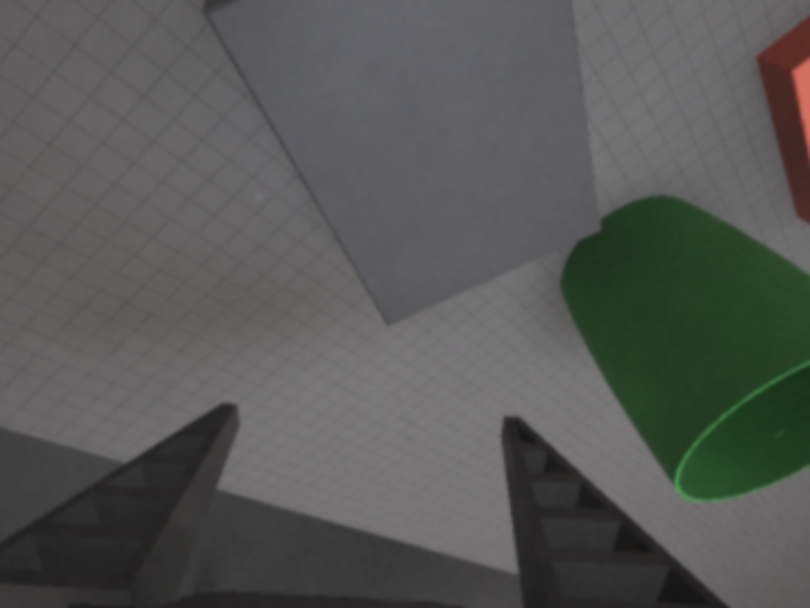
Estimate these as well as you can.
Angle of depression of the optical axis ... 45 degrees
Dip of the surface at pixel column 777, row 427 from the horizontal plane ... 89 degrees
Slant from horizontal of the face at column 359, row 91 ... 0 degrees
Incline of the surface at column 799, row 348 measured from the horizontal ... 90 degrees
